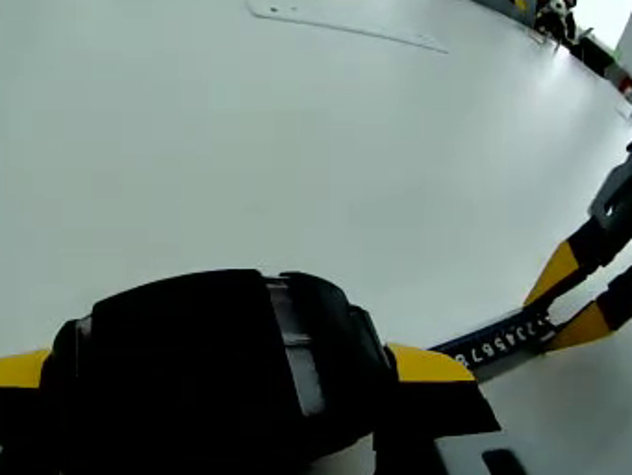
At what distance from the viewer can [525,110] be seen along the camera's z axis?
1.609 feet

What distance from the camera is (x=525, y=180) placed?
344mm

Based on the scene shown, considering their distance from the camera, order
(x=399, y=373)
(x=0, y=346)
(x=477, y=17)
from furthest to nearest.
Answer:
1. (x=477, y=17)
2. (x=0, y=346)
3. (x=399, y=373)

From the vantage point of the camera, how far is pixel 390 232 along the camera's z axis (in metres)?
0.234

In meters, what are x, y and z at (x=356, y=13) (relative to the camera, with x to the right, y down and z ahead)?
(0.074, -0.322, 0.509)

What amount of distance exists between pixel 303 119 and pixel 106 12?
24.6cm

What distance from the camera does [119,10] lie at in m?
0.316

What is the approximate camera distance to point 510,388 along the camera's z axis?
0.192 m

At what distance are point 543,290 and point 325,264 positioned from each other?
0.139 meters

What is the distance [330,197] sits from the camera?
0.776ft

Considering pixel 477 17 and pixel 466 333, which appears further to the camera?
pixel 477 17

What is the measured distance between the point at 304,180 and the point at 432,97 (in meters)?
0.233

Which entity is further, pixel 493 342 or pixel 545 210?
pixel 545 210

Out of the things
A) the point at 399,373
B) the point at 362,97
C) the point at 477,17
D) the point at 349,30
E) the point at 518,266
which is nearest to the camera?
the point at 399,373

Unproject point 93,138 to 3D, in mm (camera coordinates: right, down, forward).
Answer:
(-132, -57, 201)

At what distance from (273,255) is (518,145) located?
1.102ft

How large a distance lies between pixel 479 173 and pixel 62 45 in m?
0.378

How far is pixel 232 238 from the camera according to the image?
0.193 meters

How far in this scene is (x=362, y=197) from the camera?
0.246m

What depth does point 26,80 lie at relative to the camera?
8.28 inches

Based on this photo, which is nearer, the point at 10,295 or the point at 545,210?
the point at 10,295

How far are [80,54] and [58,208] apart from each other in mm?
168

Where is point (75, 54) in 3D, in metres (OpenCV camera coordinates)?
(-0.191, -0.145, 0.247)
